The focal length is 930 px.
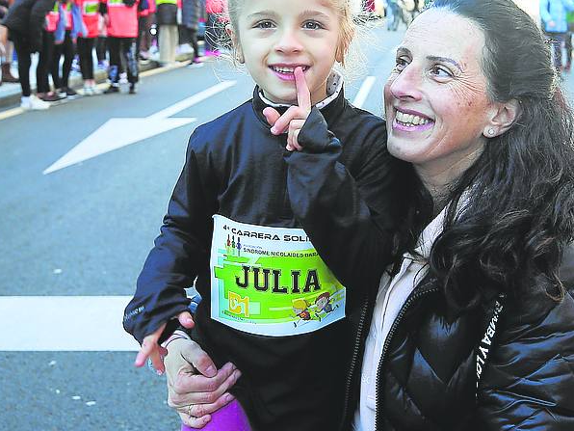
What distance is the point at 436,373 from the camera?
5.38ft

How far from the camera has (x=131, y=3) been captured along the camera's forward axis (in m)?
13.5

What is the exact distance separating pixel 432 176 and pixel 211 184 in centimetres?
47

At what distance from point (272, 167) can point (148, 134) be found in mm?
8159

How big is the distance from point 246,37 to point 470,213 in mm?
600

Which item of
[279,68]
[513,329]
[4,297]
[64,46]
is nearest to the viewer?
[513,329]

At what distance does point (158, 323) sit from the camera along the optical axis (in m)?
1.95

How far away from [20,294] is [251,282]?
10.5 ft

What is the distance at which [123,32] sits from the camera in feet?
44.3

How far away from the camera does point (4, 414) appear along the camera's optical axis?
3507mm

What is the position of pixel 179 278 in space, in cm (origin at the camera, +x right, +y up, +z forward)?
(-23, -13, 201)

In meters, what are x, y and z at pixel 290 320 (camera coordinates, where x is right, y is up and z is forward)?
(0.01, -0.21, 1.89)

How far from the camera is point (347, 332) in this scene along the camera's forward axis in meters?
1.93

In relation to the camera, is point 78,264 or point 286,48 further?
point 78,264

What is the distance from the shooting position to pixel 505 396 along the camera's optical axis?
156cm

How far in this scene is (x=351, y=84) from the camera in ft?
7.67

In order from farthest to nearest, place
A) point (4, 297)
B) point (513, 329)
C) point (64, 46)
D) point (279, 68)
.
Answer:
point (64, 46), point (4, 297), point (279, 68), point (513, 329)

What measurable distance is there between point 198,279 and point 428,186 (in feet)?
1.86

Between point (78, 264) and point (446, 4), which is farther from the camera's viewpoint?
point (78, 264)

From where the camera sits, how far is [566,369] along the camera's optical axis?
1537 mm

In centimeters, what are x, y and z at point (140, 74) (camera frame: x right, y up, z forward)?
(-269, 258, 1720)

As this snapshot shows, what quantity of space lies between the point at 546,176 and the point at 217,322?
754 millimetres
